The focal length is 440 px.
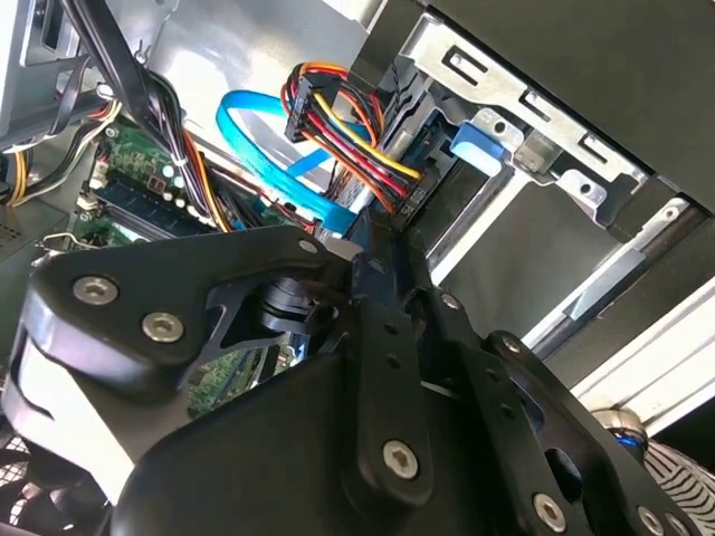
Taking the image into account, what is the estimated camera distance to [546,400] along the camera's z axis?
0.349 feet

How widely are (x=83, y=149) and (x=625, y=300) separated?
1.048 feet

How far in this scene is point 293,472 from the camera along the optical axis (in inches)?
2.53

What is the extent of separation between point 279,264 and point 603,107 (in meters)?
0.094

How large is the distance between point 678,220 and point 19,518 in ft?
1.287

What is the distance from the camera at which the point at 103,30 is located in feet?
0.526

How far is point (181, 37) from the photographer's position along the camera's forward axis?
273mm

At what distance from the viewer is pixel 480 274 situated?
0.268 metres

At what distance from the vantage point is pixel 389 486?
0.199ft

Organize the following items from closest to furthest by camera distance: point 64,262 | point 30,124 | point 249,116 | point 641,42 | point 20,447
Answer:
point 64,262 → point 641,42 → point 30,124 → point 249,116 → point 20,447

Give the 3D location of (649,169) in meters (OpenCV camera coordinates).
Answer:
(0.084, -0.027, 0.126)

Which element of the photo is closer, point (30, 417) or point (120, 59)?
point (30, 417)

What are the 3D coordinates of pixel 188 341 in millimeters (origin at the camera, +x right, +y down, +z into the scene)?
(-28, 13, 74)

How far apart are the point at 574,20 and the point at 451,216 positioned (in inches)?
2.73

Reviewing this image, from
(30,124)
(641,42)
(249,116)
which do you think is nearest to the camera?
(641,42)

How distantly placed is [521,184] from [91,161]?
28.8 cm

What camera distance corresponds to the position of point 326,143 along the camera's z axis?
151 millimetres

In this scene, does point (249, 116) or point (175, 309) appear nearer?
point (175, 309)

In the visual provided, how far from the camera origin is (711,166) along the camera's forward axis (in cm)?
12.1

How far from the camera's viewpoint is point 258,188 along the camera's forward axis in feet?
0.877

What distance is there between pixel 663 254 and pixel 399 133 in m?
0.093

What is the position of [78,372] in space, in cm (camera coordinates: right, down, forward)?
(-4.4, 1.7, 6.9)

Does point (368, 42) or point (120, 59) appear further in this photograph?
point (120, 59)
